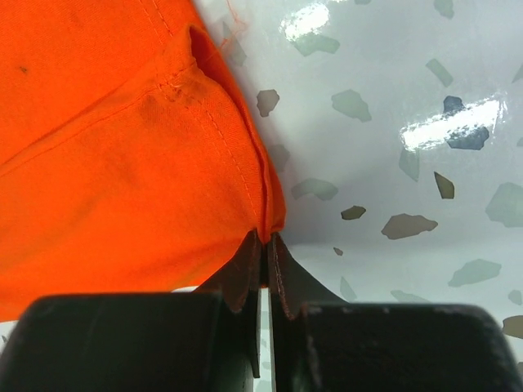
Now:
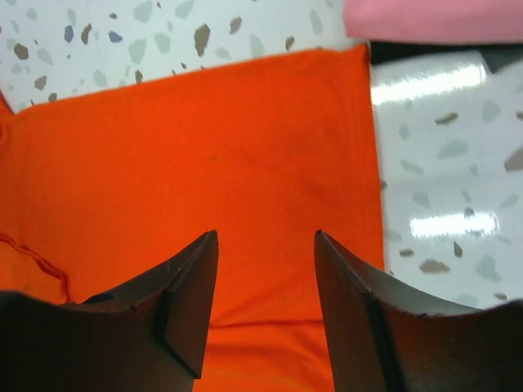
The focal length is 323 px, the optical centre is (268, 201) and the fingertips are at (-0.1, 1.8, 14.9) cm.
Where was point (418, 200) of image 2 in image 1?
[346, 107]
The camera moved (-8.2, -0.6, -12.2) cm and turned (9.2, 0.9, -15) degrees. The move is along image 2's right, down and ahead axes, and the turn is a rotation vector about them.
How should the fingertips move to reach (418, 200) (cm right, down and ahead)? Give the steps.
Same point in image 1: (346, 107)
Lens distortion: small
Corrected for the turn = (346, 107) rotated by (-9.2, -0.9, 15) degrees = (353, 183)
Disparity in x = 353 − 418 = -65 px
Pixels from centre = 353 − 268 = 85 px
Depth = (focal length × move right − pixels from centre × move ahead) / disparity = (323 × (-8.2) − 85 × (-12.2)) / (-65) = (-2648.6 − (-1037)) / (-65) = -1611.6 / (-65) = 24.8 cm
Right of the camera ≈ 11.7 cm
Down from the camera ≈ 0.0 cm
From the fingertips = (right, down, depth) − fingertips = (11.7, 0.0, 24.8) − (-0.1, 1.8, 14.9) = (11.8, -1.8, 9.9) cm
Between the fingers? no
